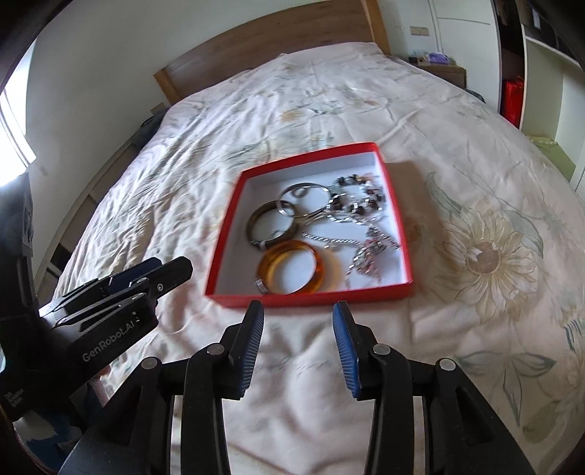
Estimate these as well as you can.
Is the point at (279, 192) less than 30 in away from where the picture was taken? yes
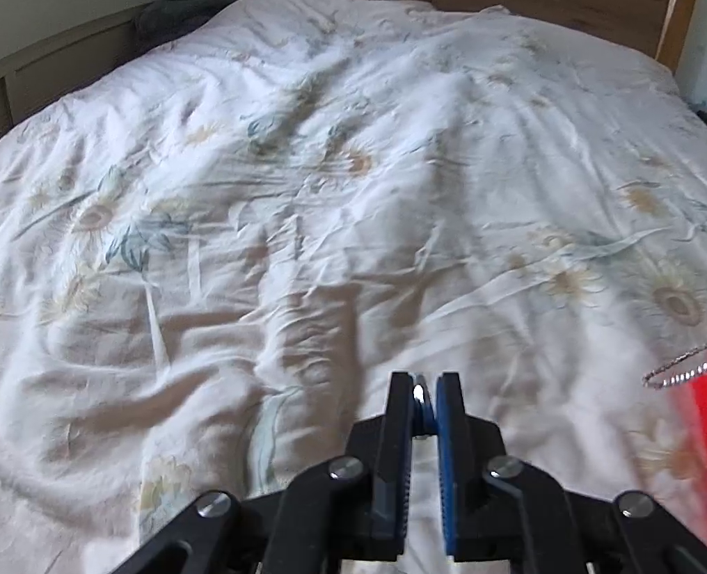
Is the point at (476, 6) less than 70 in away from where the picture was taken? yes
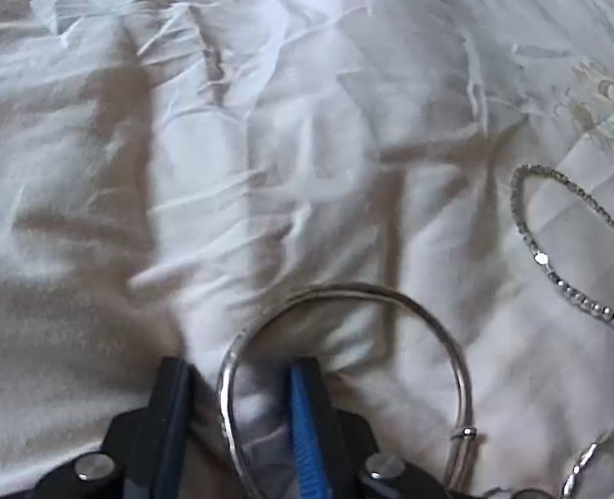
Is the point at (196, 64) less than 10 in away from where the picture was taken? yes
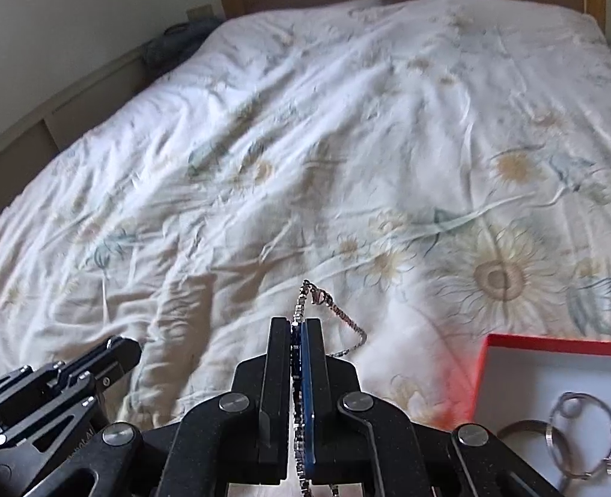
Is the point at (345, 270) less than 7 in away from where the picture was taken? no
